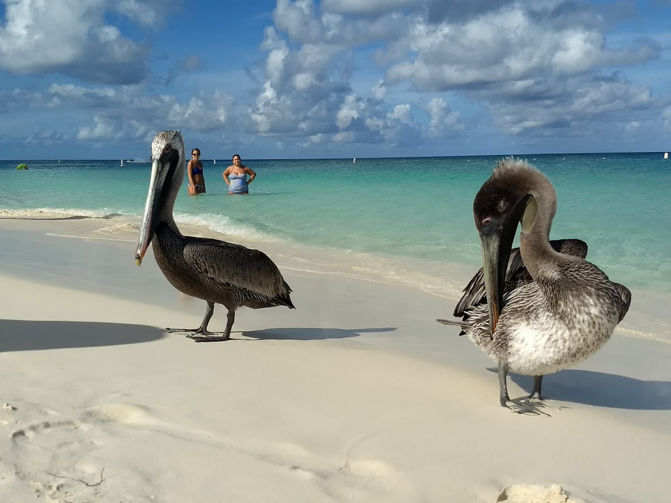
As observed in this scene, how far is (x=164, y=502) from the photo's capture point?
2.00 m

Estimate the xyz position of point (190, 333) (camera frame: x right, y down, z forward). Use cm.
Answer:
(-95, 54, 423)

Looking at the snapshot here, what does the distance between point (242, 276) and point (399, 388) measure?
1420mm

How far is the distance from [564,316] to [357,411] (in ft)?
3.30

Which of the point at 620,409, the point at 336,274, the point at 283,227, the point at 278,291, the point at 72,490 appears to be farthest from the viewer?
the point at 283,227

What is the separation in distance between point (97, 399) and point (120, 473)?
730 millimetres

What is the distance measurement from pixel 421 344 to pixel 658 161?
64.5 metres

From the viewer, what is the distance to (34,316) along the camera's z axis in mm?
4172

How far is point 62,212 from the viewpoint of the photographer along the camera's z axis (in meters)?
14.1

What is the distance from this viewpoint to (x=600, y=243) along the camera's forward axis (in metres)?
10.0

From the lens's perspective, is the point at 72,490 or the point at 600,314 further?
the point at 600,314

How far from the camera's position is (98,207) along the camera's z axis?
16.8 meters

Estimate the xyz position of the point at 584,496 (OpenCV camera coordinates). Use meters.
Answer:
(0.84, 0.83, 2.26)

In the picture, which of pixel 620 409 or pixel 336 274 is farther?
pixel 336 274

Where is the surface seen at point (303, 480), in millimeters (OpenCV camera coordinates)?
(-110, 778, 2212)

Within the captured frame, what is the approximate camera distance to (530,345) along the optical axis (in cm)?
300

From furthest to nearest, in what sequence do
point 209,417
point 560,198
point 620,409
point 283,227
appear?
point 560,198 → point 283,227 → point 620,409 → point 209,417

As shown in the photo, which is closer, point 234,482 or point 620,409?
point 234,482

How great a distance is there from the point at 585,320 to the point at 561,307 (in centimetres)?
11

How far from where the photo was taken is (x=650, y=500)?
233cm

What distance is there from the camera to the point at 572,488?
2.31 meters

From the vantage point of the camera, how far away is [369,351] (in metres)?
3.98

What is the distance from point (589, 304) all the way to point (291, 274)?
4.32 m
